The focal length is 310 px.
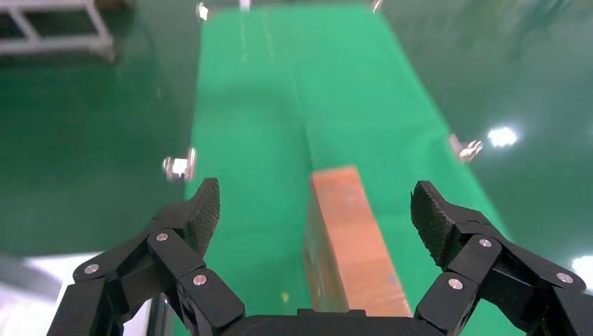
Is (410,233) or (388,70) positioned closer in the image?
(410,233)

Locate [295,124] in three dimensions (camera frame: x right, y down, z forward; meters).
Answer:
(-0.007, -0.107, 0.695)

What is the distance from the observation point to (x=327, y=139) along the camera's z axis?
0.67 meters

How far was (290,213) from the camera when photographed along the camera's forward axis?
56.7 centimetres

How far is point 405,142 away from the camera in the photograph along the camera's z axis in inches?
25.58

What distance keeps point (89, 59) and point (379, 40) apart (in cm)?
155.0

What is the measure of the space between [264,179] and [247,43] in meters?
0.49

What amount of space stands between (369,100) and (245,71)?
0.34 m

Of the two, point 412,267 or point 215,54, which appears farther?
point 215,54

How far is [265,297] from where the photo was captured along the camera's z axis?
486 mm

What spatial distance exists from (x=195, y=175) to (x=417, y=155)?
0.46m

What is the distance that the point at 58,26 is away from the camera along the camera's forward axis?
1681 mm

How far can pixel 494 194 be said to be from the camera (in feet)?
1.99

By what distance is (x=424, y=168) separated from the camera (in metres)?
0.61

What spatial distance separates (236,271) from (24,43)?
73.95 inches

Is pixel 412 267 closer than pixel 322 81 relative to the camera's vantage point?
Yes

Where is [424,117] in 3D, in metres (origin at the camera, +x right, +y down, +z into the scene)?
(0.285, -0.123, 0.689)

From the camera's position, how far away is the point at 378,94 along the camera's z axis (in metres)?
0.74

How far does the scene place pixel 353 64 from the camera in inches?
31.78

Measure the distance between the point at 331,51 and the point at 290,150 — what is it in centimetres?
36.2

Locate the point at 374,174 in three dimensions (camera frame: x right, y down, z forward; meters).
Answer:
(0.151, 0.006, 0.608)
